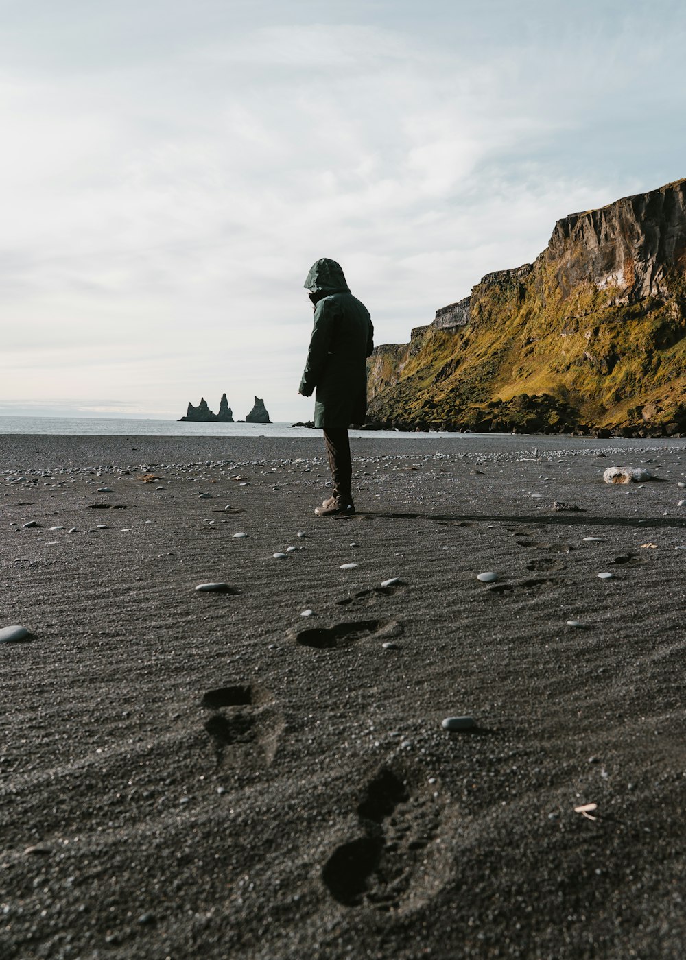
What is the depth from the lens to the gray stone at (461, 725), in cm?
207.0
